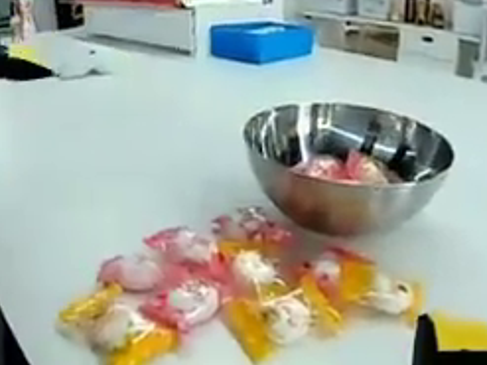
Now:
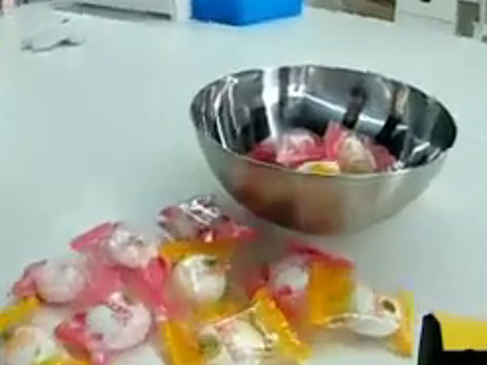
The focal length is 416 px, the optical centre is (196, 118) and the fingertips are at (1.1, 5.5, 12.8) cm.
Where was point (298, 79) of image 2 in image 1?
[326, 114]
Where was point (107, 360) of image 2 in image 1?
[188, 329]
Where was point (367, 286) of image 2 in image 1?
[385, 275]
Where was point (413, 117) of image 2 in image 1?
[418, 146]
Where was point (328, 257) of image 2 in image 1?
[354, 255]
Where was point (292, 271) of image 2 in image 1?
[327, 263]
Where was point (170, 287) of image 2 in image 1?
[231, 275]
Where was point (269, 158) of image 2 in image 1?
[301, 178]
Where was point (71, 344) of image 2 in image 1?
[155, 318]
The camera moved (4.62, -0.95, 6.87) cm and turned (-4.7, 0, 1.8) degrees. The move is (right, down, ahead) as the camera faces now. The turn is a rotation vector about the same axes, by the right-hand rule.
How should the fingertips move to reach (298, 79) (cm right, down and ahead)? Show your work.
In image 1: (326, 114)
Lens distortion: too large to triangulate
Depth by eye ~ 36.6 cm
Right of the camera ~ 9.2 cm
Down from the camera ~ -3.4 cm
From the fingertips = (right, down, depth) - fingertips = (9.2, -3.4, 36.6) - (1.1, 5.5, 12.8) = (8.1, -8.9, 23.8) cm
Would closing now pinch that exact spot? no
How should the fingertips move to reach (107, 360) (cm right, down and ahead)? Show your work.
In image 1: (188, 329)
Lens distortion: too large to triangulate
Depth by eye ~ 19.4 cm
Right of the camera ~ -4.8 cm
Down from the camera ~ 13.1 cm
From the fingertips = (right, down, depth) - fingertips = (-4.8, 13.1, 19.4) - (1.1, 5.5, 12.8) = (-5.9, 7.6, 6.6) cm
Would closing now pinch that exact spot? no
